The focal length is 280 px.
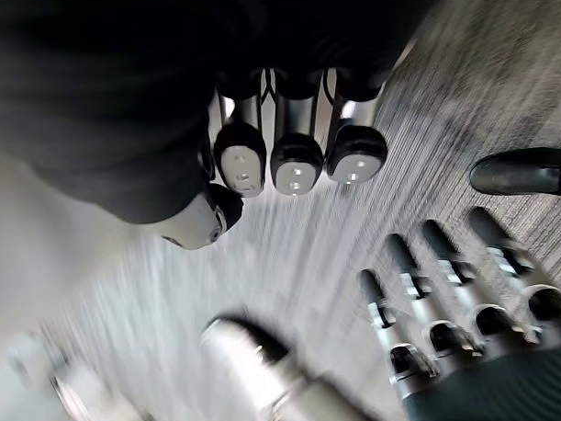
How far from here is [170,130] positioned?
0.064m

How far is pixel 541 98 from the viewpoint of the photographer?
1.370 feet

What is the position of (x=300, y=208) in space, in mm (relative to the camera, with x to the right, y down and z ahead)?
(49, -5, 680)

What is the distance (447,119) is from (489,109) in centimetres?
5.7

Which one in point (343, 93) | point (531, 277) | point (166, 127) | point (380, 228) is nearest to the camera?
point (166, 127)

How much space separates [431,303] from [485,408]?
0.061 m

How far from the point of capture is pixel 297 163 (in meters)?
0.100

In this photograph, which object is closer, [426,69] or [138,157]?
[138,157]

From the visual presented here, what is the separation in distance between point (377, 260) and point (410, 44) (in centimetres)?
41.8

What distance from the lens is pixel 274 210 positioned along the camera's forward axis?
720 millimetres

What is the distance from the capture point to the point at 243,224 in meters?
0.786

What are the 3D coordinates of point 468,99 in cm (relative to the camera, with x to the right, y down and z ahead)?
(29.6, -17.4, 45.6)

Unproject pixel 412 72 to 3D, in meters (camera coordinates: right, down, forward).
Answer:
(0.215, -0.224, 0.471)

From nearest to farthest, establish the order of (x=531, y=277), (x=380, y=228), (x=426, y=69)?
(x=531, y=277) → (x=426, y=69) → (x=380, y=228)

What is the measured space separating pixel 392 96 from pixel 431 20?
11.1cm

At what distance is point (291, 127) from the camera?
0.106 metres

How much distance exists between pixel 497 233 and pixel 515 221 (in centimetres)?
44.3

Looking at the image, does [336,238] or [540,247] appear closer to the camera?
[540,247]

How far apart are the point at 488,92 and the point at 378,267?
0.384m

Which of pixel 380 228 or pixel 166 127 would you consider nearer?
pixel 166 127

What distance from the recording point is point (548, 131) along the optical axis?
1.407ft

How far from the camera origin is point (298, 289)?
799 millimetres

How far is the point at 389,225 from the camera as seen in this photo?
593mm
